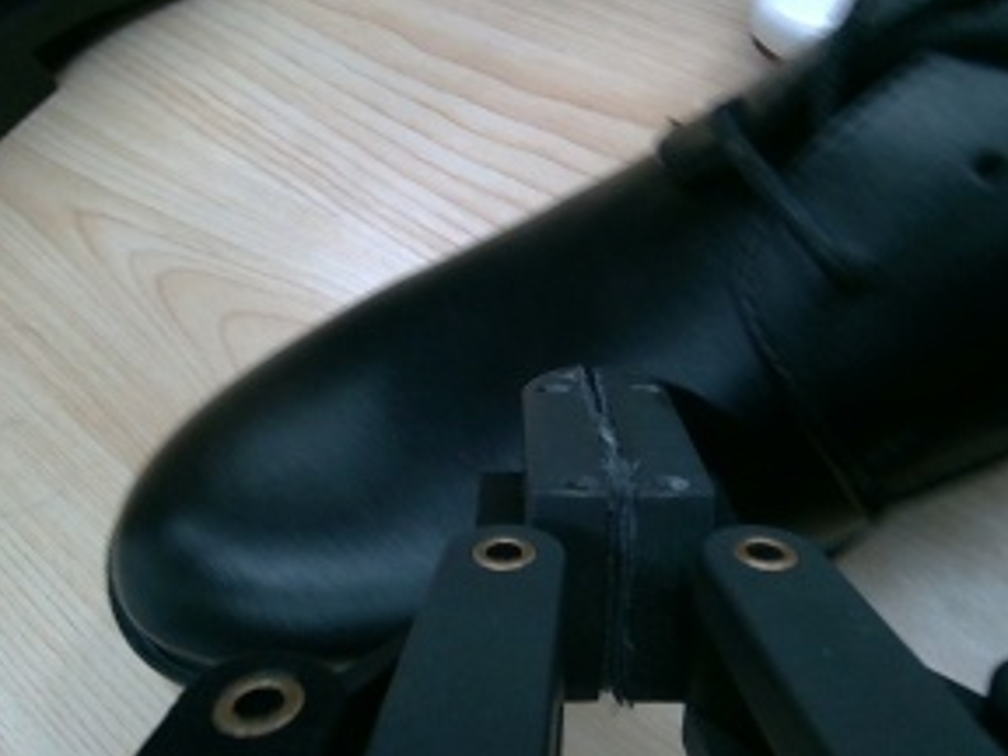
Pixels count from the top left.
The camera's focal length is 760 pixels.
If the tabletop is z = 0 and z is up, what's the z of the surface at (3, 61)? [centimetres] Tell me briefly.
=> The surface at (3, 61) is 1.9 cm above the tabletop.
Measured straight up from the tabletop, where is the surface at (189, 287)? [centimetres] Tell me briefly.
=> Relative to the tabletop, the height of the surface at (189, 287) is 0.0 cm.
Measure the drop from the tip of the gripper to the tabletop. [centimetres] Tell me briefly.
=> The tool tip's height over the tabletop is 6.2 cm.
